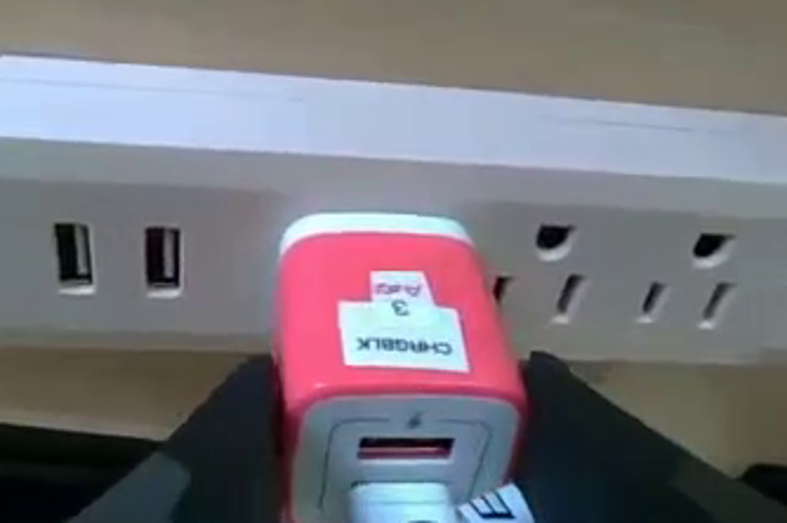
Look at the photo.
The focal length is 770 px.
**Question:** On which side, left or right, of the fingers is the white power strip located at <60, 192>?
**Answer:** Left, that's it.

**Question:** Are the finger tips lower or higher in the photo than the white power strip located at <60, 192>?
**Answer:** In the photo, the finger tips appear lower than the white power strip located at <60, 192>.

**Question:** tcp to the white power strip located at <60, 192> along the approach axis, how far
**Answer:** 0.6 centimetres or so.

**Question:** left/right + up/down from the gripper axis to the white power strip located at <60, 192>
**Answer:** It's 4.9 centimetres left and 2.8 centimetres up in the gripper's frame.

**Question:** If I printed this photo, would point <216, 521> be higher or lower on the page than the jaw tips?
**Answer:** In the photo, point <216, 521> appears lower than the jaw tips.

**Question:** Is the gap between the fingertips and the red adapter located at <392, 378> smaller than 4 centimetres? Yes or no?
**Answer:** Yes.

